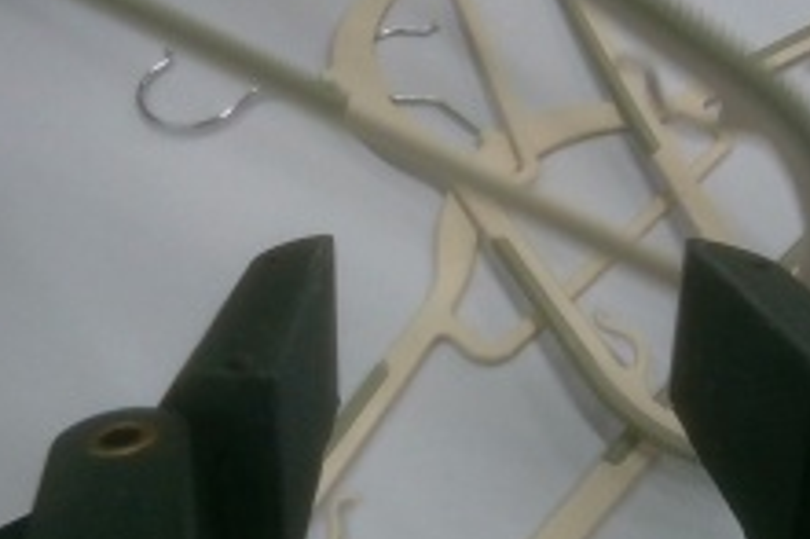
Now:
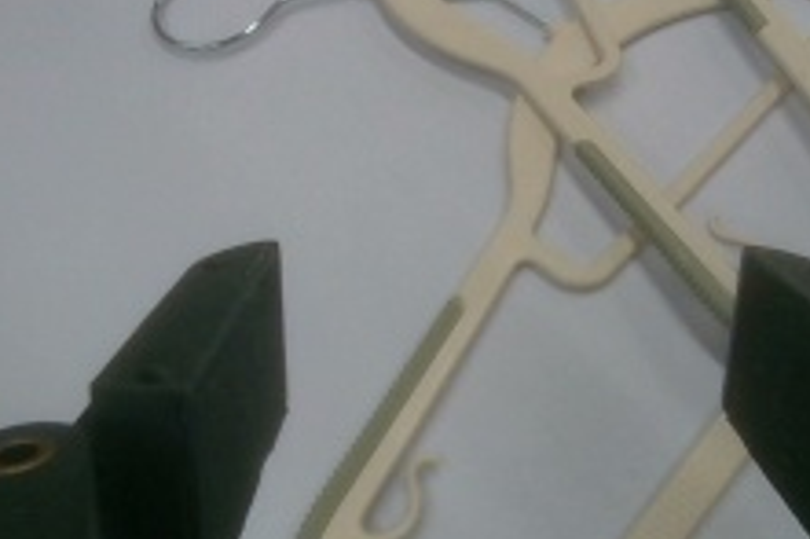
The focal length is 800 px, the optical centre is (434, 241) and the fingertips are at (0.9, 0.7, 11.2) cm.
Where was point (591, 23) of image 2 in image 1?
[516, 134]
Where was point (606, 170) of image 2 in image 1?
[516, 263]
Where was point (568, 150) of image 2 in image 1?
[487, 244]
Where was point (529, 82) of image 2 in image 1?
[460, 181]
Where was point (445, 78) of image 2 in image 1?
[388, 172]
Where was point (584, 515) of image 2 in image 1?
out of view
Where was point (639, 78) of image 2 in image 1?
[551, 186]
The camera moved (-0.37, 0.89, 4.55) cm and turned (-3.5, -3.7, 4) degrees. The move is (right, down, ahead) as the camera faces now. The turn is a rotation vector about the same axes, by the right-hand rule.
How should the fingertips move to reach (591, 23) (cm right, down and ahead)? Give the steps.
Same point in image 1: (516, 134)
Lens distortion: small
With the camera's turn undone = (516, 134) rotated by (3.5, 3.7, -4) degrees = (560, 75)
Disparity in y = 75 - 23 = 52 px
Pixels from centre = 75 - 241 = -166 px
Depth = (focal length · move down - pixels from centre · move ahead) / disparity = (800 · 0.89 - (-166) · 4.55) / 52 = (712 - (-755.3)) / 52 = 1467.3 / 52 = 28.2 cm
Right of the camera = (x - centre x) · depth / focal length = (591 - 434) · 28.2 / 800 = 5.5 cm
Down from the camera = (y - centre y) · depth / focal length = (23 - 241) · 28.2 / 800 = -7.7 cm
From the fingertips = (right, down, depth) - fingertips = (5.5, -7.7, 28.2) - (0.9, 0.7, 11.2) = (4.6, -8.4, 17.0) cm
Between the fingers? no
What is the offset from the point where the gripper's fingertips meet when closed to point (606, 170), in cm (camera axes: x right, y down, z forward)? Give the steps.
Same point in image 1: (516, 263)
Lens distortion: small
With the camera's turn undone = (516, 263) rotated by (3.5, 3.7, -4) degrees = (568, 206)
Disparity in x = 568 - 606 = -38 px
Pixels from centre = 568 - 434 = 134 px
Depth = (focal length · move right - pixels from centre · move ahead) / disparity = (800 · (-0.37) - 134 · 4.55) / (-38) = (-296 - 609.7) / (-38) = -905.7 / (-38) = 23.8 cm
Right of the camera = (x - centre x) · depth / focal length = (606 - 434) · 23.8 / 800 = 5.1 cm
Down from the camera = (y - centre y) · depth / focal length = (170 - 241) · 23.8 / 800 = -2.1 cm
From the fingertips = (right, down, depth) - fingertips = (5.1, -2.1, 23.8) - (0.9, 0.7, 11.2) = (4.2, -2.8, 12.6) cm
Between the fingers? no
